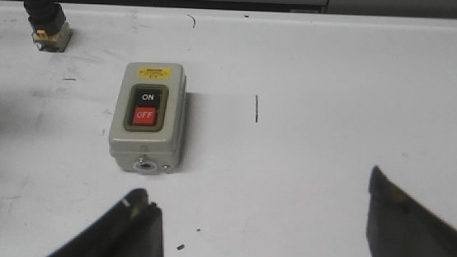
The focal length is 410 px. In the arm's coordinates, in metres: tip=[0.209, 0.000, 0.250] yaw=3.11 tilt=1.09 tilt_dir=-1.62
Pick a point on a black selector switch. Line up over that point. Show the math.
Black selector switch: at (44, 16)
Going straight down, the gripper lands: below the picture
Offset right in the picture ~ -0.224 m
Offset up in the picture ~ 0.305 m
Picture right, in the arm's axes = (cos(yaw), sin(yaw)) = (cos(3.11), sin(3.11)) = (-1.000, 0.032)
Picture up, in the arm's axes = (-sin(yaw), cos(yaw)) = (-0.032, -1.000)
Move = offset right * picture right + offset up * picture up = -0.224 * (-1.000, 0.032) + 0.305 * (-0.032, -1.000) = (0.214, -0.312) m
New position = tip + move = (0.209, 0.000) + (0.214, -0.312) = (0.423, -0.312) m
Distance to move = sqrt(0.214**2 + (-0.312)**2) = 0.378 m
Lined up to begin with (within 0.02 m)? 0.378 >= 0.02, so no
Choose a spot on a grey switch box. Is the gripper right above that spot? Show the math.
Grey switch box: at (149, 126)
Going straight down, the gripper lands: below the picture
Offset right in the picture ~ -0.091 m
Offset up in the picture ~ 0.162 m
Picture right, in the arm's axes = (cos(yaw), sin(yaw)) = (cos(3.11), sin(3.11)) = (-1.000, 0.032)
Picture up, in the arm's axes = (-sin(yaw), cos(yaw)) = (-0.032, -1.000)
Move = offset right * picture right + offset up * picture up = -0.091 * (-1.000, 0.032) + 0.162 * (-0.032, -1.000) = (0.086, -0.165) m
New position = tip + move = (0.209, 0.000) + (0.086, -0.165) = (0.295, -0.165) m
Distance to move = sqrt(0.086**2 + (-0.165)**2) = 0.186 m
Lined up (within 0.02 m)? 0.186 >= 0.02, so no
